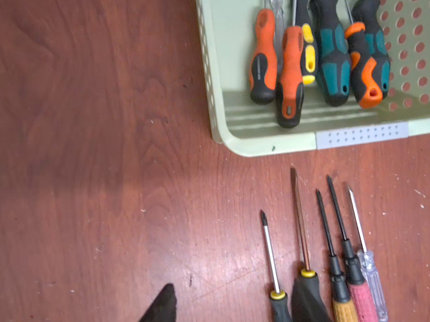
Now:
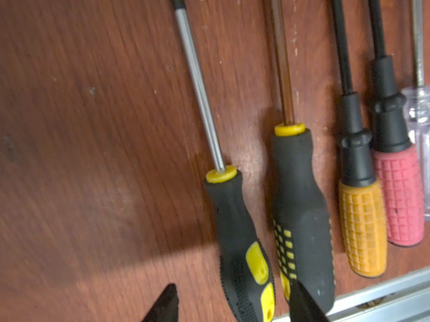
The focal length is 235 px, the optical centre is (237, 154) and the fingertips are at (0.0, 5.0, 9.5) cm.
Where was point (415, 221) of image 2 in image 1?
out of view
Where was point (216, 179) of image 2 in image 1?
[276, 297]
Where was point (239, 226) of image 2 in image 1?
out of view
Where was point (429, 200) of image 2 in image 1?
[380, 311]
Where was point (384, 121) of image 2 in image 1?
[350, 269]
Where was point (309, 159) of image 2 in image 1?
[317, 286]
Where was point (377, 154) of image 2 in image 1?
[349, 285]
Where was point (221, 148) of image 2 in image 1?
[278, 282]
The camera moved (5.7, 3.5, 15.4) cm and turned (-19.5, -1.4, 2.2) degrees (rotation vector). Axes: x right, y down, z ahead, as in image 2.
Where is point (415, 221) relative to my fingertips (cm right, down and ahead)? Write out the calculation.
Match in image 1: out of view, so can't triangulate
Depth by eye ~ 12.4 cm
Right of the camera ~ 9.4 cm
Down from the camera ~ 3.3 cm
Offset = (right, down, depth) - fingertips = (9.4, 3.3, 12.4) - (0.0, 5.0, 9.5) = (9.4, -1.7, 2.9) cm
Between the fingers? no
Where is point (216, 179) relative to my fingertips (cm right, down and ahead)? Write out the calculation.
Match in image 1: (276, 297)
Lens distortion: small
Without the rotation = (276, 297) rotated by (19.5, 1.4, -2.2) degrees = (280, 202)
Shift in x = 280 - 216 = 64 px
Pixels from centre = 280 - 237 = 43 px
Depth = (focal length * move right - pixels from centre * move ahead) / shift = (235 * 5.7 - 43 * 15.4) / 64 = (1339.5 - 662.2) / 64 = 677.3 / 64 = 10.6 cm
Right of the camera = (x - centre x) * depth / focal length = (216 - 237) * 10.6 / 235 = -0.9 cm
Down from the camera = (y - centre y) * depth / focal length = (179 - 154) * 10.6 / 235 = 1.1 cm
Offset = (right, down, depth) - fingertips = (-0.9, 1.1, 10.6) - (0.0, 5.0, 9.5) = (-0.9, -3.9, 1.1) cm
Between the fingers? no
